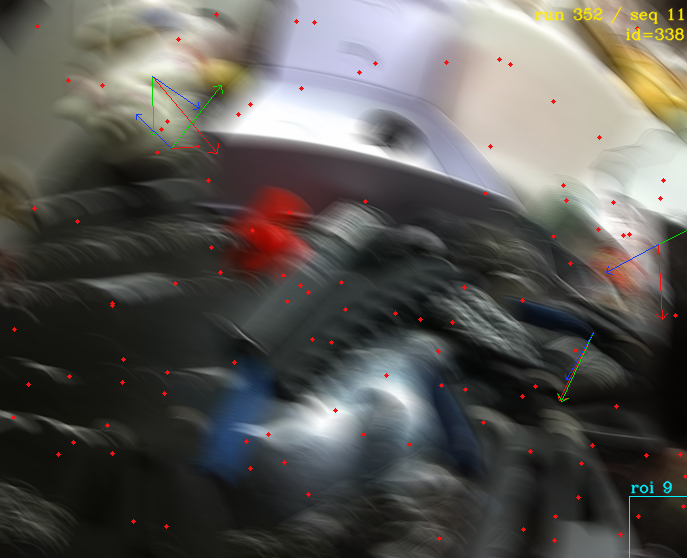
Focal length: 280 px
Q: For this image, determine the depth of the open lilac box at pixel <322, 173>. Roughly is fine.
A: 17 cm.
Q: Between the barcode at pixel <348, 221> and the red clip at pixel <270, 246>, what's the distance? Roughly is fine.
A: 5 cm.
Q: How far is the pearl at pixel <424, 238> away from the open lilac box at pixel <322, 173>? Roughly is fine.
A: 7 cm.
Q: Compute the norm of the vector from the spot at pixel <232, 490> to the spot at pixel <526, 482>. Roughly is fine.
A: 17 cm.
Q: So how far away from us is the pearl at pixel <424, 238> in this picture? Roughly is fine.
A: 16 cm.
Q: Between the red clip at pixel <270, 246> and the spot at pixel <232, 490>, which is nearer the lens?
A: The spot at pixel <232, 490>.
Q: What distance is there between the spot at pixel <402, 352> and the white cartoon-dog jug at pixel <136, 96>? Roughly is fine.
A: 25 cm.
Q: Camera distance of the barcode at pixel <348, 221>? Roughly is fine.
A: 16 cm.
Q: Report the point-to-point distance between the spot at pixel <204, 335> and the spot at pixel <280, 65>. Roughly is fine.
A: 33 cm.
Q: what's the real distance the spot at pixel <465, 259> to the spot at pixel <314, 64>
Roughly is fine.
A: 30 cm.
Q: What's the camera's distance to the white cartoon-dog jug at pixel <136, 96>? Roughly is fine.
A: 12 cm.
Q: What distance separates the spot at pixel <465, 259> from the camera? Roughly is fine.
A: 17 cm.
